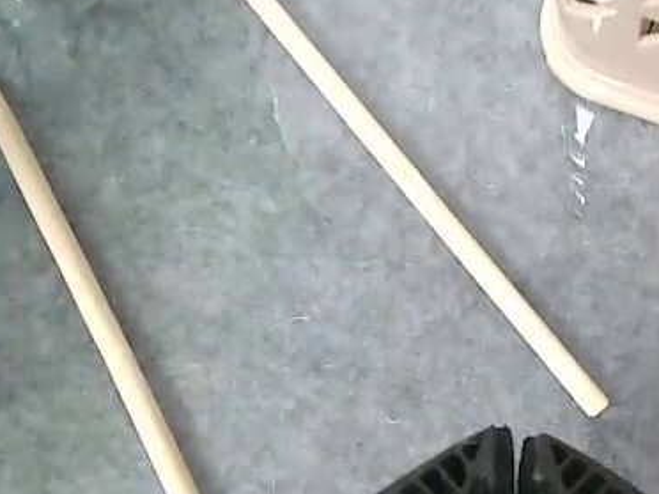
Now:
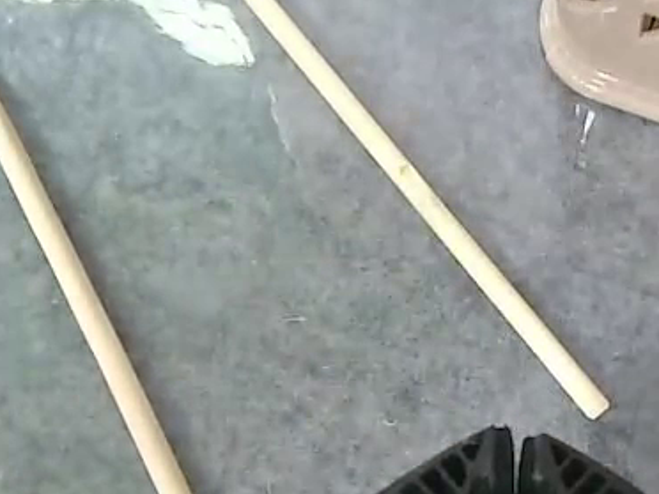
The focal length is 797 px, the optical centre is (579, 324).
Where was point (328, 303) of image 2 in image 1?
[331, 302]
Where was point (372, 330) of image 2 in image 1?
[375, 329]
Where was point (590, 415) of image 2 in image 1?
[590, 413]
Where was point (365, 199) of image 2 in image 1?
[368, 200]
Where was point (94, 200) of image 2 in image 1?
[101, 200]
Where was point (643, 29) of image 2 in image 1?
[642, 32]
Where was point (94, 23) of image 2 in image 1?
[100, 26]
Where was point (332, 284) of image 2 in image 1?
[335, 283]
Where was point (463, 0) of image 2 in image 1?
[464, 3]
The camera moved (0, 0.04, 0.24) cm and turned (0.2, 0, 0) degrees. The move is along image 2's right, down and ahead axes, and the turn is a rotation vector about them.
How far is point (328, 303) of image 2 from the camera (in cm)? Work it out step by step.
Same point in image 1: (331, 302)
Lens distortion: small
Without the rotation = (331, 302) rotated by (-0.2, 0, 0) degrees = (331, 305)
Shift in x = 331 − 328 = 3 px, too small to triangulate
Estimated depth ≈ 18.2 cm
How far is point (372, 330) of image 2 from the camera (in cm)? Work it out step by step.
Same point in image 1: (375, 329)
Lens distortion: small
Without the rotation = (375, 329) rotated by (-0.2, 0, 0) degrees = (375, 332)
Shift in x = 375 − 372 = 3 px, too small to triangulate
Estimated depth ≈ 18.1 cm
